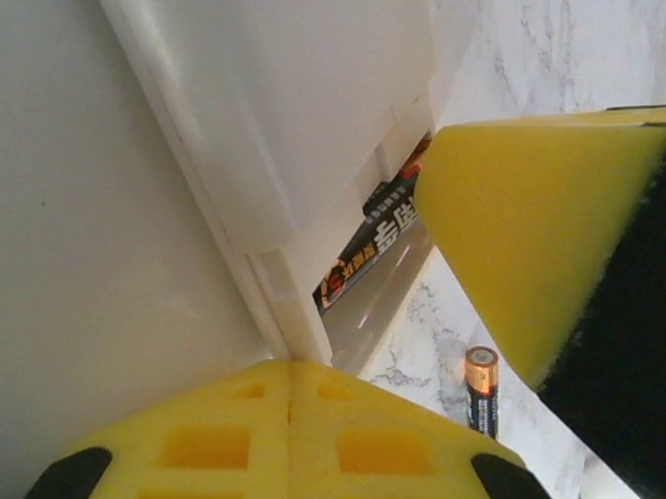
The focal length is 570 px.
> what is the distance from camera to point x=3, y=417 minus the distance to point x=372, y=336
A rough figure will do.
Around -5 centimeters
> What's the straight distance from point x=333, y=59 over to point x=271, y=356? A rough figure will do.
Around 5 centimeters
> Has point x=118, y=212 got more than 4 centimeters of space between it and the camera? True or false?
True
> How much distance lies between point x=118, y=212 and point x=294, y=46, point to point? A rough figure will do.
Around 3 centimeters
